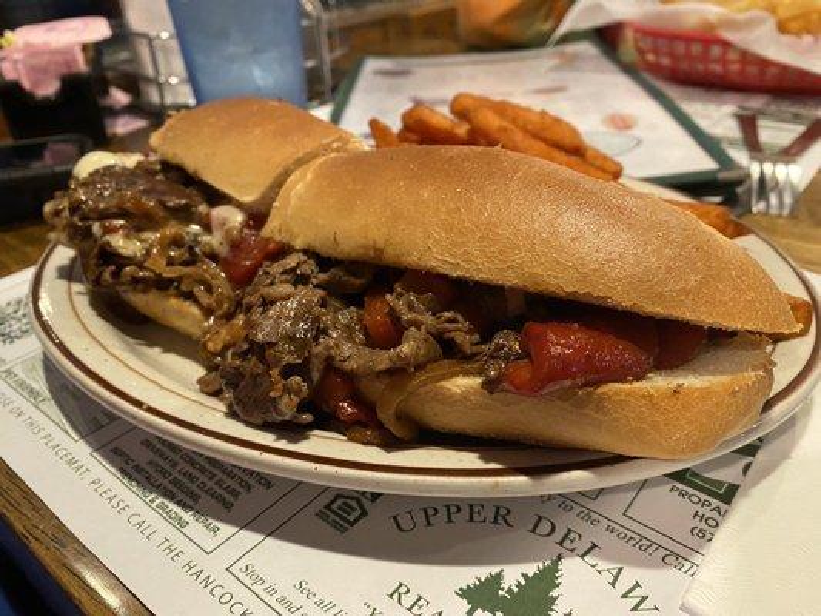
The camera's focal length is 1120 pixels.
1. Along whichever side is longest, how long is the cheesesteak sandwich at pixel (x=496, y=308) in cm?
19.4
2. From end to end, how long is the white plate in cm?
25.3
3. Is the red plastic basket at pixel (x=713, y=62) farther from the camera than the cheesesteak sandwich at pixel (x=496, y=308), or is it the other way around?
red plastic basket
